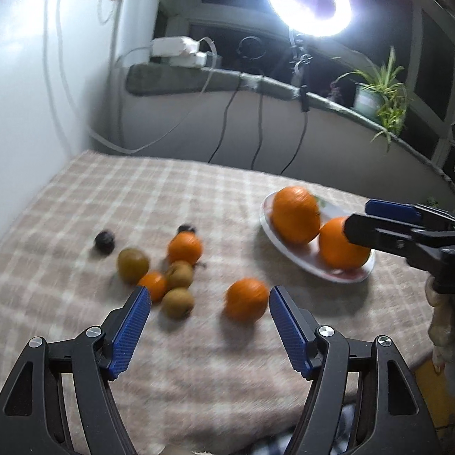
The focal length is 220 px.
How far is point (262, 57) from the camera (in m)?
0.927
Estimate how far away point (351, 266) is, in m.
0.203
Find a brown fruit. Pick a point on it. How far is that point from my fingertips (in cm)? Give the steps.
Where the fingertips would meet: pixel (209, 288), depth ≈ 13.1 cm
Brown fruit: pixel (180, 274), depth ≈ 18.7 cm
Forward = object depth - fingertip depth = 18.7 - 13.1 = 5.6 cm
Right of the fingertips ≈ -2.6 cm
Down from the fingertips ≈ 0.2 cm
Distance = sqrt(forward^2 + right^2 + down^2) = sqrt(5.6^2 + (-2.6)^2 + 0.2^2) = 6.2 cm
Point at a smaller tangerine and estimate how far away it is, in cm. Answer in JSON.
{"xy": [154, 281], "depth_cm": 18.2}
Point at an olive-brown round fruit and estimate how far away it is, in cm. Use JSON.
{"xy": [133, 264], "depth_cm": 18.5}
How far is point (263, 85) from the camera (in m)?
0.411
